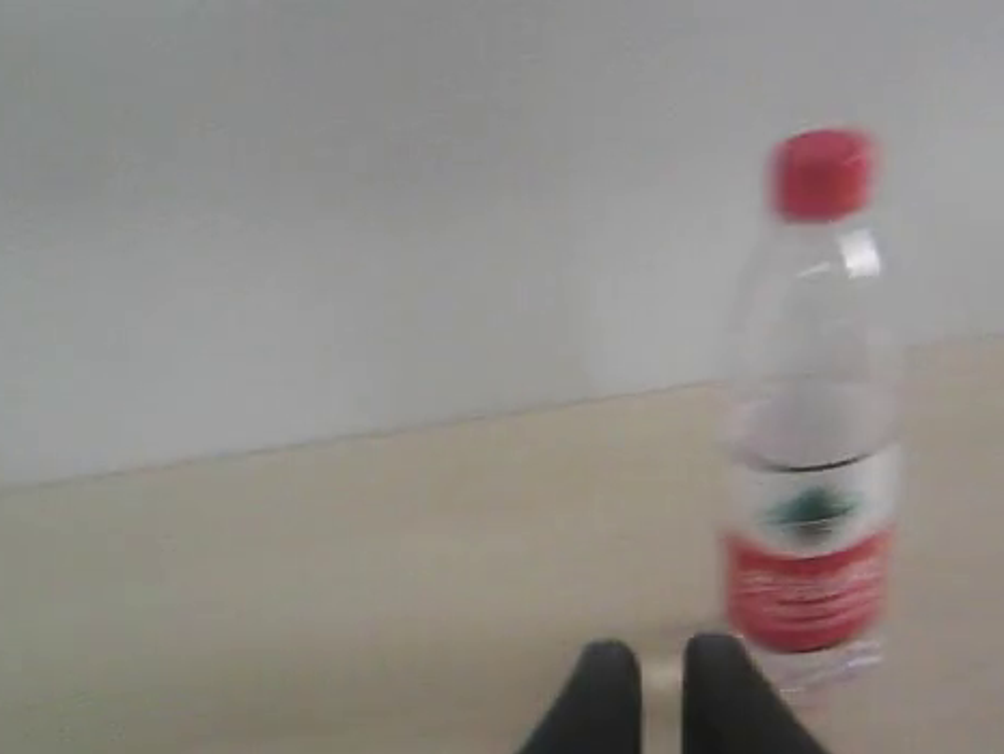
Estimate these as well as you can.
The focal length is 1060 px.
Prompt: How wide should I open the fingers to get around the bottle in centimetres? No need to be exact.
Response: 6 cm.

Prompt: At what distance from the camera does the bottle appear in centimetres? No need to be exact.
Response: 37 cm.

